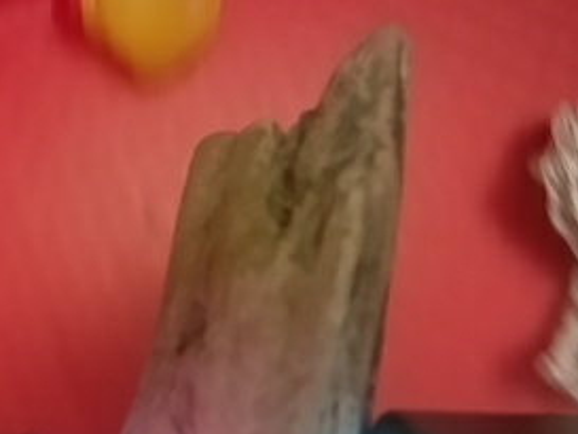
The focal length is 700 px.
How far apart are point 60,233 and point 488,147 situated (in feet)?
0.331

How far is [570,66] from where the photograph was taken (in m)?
0.177

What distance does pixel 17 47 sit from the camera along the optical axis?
148mm

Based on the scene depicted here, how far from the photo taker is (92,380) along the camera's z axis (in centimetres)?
14.9

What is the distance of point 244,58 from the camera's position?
16.0 centimetres

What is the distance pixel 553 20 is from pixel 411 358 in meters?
0.089

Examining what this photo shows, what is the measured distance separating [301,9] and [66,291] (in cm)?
8.3

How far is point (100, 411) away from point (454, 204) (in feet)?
0.307

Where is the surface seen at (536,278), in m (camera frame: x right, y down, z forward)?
(0.058, 0.014, 0.172)

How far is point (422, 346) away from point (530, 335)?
0.087 feet

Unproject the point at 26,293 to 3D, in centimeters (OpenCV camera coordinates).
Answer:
(-5.7, 1.7, 14.7)

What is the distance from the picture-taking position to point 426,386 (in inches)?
6.50

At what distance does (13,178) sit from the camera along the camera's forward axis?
0.483 feet

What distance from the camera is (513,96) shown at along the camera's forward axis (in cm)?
17.4

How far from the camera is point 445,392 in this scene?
0.166m

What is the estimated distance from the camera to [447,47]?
0.560ft

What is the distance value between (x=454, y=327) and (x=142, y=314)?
0.235 ft

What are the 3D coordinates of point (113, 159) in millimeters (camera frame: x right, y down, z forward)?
(-39, -13, 152)
